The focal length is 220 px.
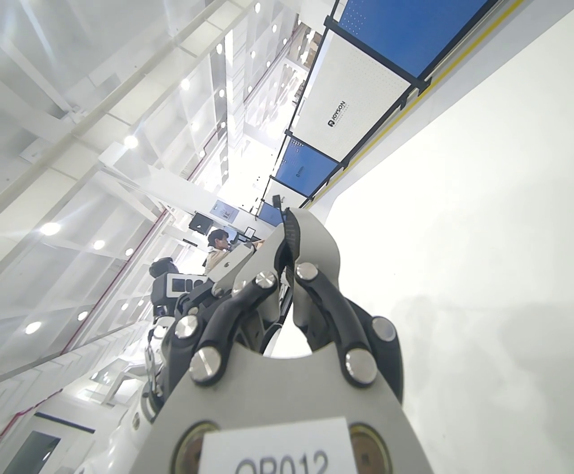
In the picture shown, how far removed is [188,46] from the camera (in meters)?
5.203

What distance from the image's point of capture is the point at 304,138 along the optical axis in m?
3.103

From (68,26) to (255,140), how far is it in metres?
4.983

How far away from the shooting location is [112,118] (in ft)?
14.910

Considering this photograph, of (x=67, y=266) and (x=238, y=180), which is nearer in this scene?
(x=67, y=266)

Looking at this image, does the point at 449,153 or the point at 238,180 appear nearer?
the point at 449,153

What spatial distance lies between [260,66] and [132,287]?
921.2cm

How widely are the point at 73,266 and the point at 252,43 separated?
872.3cm

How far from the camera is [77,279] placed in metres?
5.545

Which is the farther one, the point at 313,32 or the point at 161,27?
the point at 313,32

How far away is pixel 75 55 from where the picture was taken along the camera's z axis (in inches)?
154.90

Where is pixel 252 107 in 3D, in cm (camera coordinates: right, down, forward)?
(-143.5, -438.5, 753.6)

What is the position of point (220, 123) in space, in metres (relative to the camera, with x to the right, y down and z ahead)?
(-2.635, -3.799, 7.548)

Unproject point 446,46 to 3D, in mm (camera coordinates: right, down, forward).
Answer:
(1306, -1501, 1707)

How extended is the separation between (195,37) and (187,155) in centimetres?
317.5

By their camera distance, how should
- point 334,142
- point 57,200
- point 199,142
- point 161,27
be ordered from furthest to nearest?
point 199,142 → point 161,27 → point 57,200 → point 334,142

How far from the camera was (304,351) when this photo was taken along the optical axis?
1.354 feet

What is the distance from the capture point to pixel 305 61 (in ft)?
24.574

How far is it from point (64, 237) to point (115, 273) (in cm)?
217.2

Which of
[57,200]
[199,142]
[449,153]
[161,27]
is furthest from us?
[199,142]

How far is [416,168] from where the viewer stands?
1.159ft

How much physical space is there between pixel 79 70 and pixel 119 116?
0.978 meters

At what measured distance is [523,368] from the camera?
0.136 m
